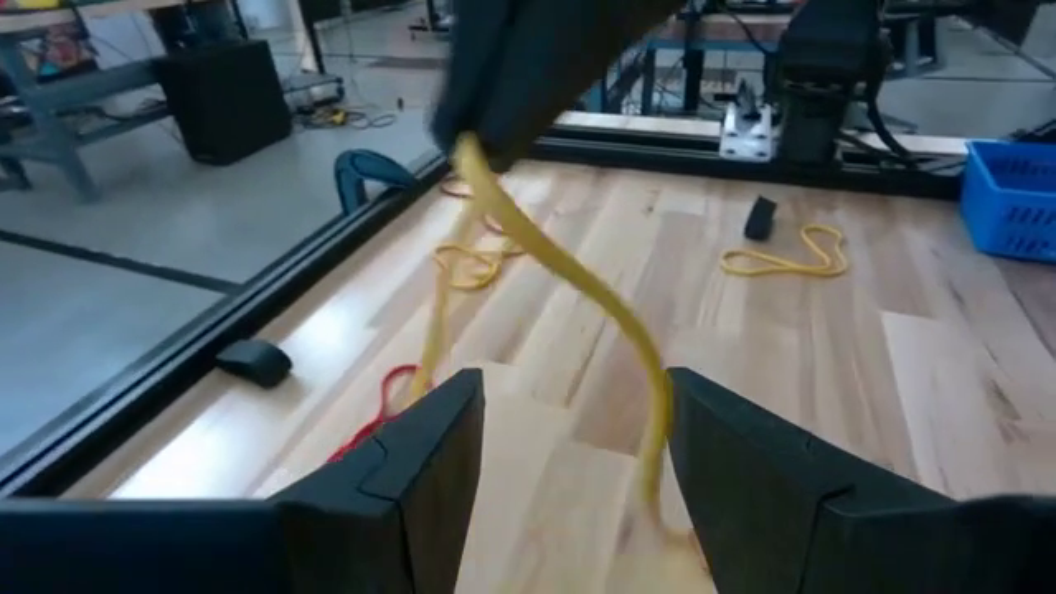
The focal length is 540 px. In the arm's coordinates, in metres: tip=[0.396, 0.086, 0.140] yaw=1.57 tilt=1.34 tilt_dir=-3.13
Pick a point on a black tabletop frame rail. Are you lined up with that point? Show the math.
Black tabletop frame rail: pixel (68, 447)
Going straight down, the gripper lands at: (580, 394)
Error right in the image ≈ -0.259 m
Error up in the image ≈ 0.108 m (measured in the arm's xy plane; from this camera angle, the point appears below the landing spot)
Image right, in the arm's axes = (cos(yaw), sin(yaw)) = (cos(1.57), sin(1.57)) = (0.001, 1.000)
Image up, in the arm's axes = (-sin(yaw), cos(yaw)) = (-1.000, 0.001)
Move = error right × image right + error up × image up = -0.259 × (0.001, 1.000) + 0.108 × (-1.000, 0.001) = (-0.108, -0.259) m
Goal = tip + move = (0.396, 0.086) + (-0.108, -0.259) = (0.288, -0.173) m
Distance to move = √((-0.108)² + (-0.259)²) = 0.281 m
Lined up (within 0.02 m)? 0.281 ≥ 0.02, so no
